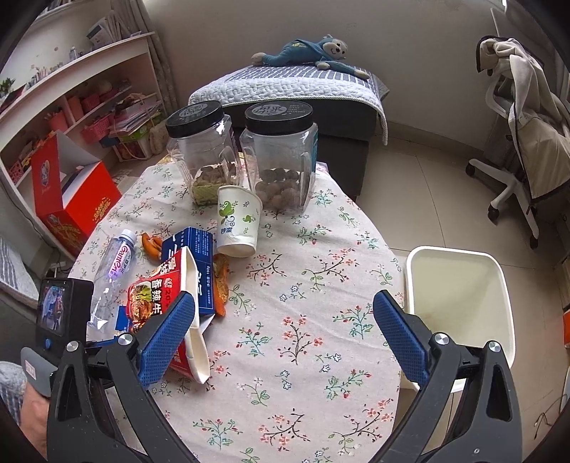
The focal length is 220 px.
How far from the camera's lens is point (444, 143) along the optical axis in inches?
36.97

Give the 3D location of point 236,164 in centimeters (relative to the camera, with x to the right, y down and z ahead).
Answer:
(-8.5, -11.8, 36.2)

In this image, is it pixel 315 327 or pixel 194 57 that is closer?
pixel 315 327

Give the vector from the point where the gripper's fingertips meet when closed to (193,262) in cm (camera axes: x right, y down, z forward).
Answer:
(-9.8, -0.5, 8.8)

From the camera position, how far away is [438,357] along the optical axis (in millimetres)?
56

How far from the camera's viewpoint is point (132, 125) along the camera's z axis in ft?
2.779

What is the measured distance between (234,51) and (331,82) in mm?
775

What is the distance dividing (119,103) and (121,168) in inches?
16.88

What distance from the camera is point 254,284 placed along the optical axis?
11.10 inches

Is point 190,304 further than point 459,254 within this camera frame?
No

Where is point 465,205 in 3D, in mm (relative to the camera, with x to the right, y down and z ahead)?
(768, -118, 700)

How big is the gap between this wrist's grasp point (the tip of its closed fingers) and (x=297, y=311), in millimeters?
141

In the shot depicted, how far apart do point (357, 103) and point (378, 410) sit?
0.568 meters

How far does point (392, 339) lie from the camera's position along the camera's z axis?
0.084m

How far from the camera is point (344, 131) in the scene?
0.512m

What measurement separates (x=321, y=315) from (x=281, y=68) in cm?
77.7

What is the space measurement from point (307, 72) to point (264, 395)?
748mm

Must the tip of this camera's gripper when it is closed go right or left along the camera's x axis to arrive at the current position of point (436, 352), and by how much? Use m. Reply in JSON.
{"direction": "right", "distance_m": 0.056}

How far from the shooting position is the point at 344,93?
16.99 inches

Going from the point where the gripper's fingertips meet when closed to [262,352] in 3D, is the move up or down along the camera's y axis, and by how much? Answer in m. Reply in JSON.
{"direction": "down", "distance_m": 0.101}

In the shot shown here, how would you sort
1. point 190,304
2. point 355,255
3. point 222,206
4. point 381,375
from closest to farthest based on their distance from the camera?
point 190,304
point 381,375
point 222,206
point 355,255

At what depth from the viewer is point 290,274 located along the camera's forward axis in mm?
289

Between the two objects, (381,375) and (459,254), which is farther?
(459,254)

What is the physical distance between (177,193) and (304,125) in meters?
0.292

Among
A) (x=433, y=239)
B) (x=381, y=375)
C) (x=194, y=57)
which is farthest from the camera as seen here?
(x=194, y=57)

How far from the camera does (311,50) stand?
0.598 meters

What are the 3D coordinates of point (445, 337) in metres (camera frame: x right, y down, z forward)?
(0.064, 0.042, 0.063)
